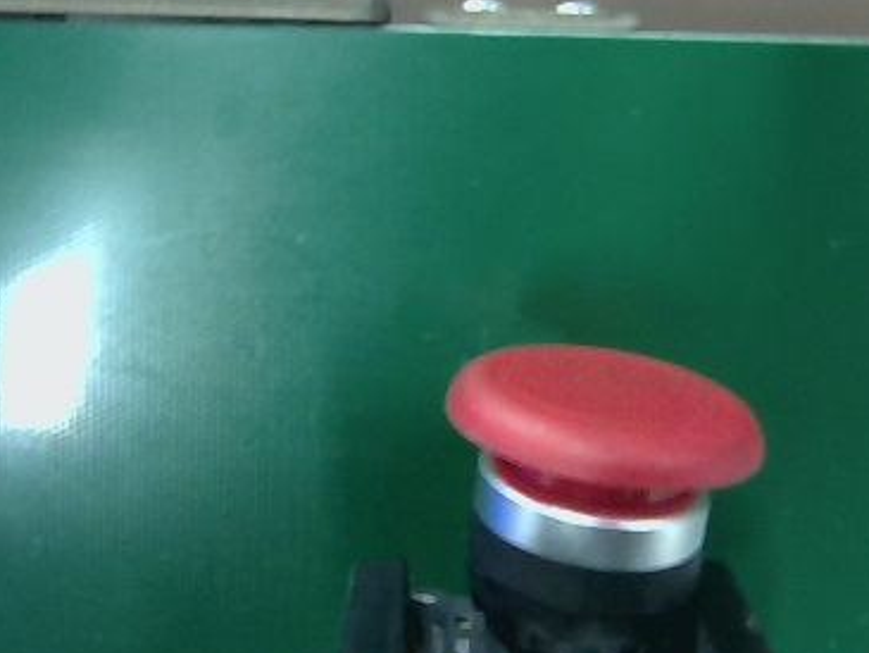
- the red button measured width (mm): 39
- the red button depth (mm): 129
